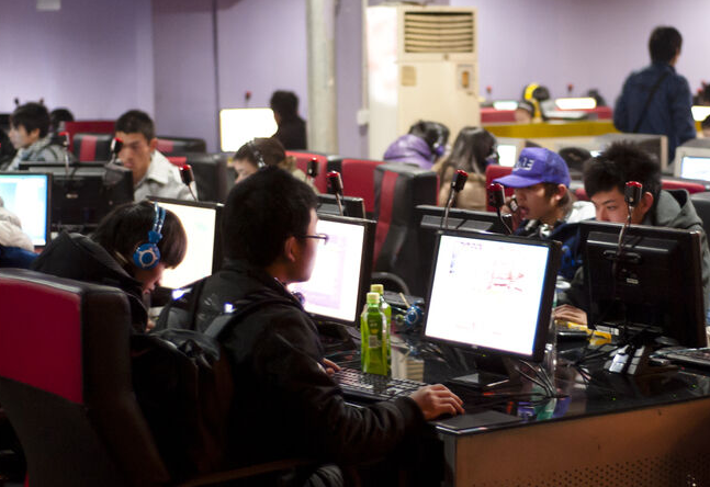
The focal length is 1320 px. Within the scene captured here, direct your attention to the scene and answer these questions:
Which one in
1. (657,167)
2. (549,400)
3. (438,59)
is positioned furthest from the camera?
(438,59)

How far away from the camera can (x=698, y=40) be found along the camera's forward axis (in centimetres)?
1616

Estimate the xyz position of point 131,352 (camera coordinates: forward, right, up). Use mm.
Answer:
(2360, -401, -195)

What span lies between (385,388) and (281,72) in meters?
9.89

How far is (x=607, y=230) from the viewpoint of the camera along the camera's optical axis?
3274 mm

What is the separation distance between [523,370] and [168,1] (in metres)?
9.76

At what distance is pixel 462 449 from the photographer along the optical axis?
2.68 meters

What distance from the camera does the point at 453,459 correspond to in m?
2.68

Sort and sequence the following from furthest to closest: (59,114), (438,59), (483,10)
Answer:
(483,10), (59,114), (438,59)

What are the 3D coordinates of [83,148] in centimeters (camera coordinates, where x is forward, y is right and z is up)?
(910, -186, 65)

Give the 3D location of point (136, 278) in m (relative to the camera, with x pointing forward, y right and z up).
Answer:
(3.17, -0.52, -0.08)

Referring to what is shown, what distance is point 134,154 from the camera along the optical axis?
588 cm

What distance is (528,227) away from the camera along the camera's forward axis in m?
4.01

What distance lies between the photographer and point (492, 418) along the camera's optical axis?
275 cm

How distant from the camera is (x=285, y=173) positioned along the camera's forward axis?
2.75 metres

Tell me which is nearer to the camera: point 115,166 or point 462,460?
point 462,460

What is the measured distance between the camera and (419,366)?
3.32m

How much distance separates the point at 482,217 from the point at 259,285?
43.7 inches

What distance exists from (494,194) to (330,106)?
574cm

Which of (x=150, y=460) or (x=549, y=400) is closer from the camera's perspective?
(x=150, y=460)

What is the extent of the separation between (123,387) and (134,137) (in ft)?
12.0

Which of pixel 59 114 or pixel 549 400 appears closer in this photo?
pixel 549 400

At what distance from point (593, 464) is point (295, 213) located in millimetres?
855
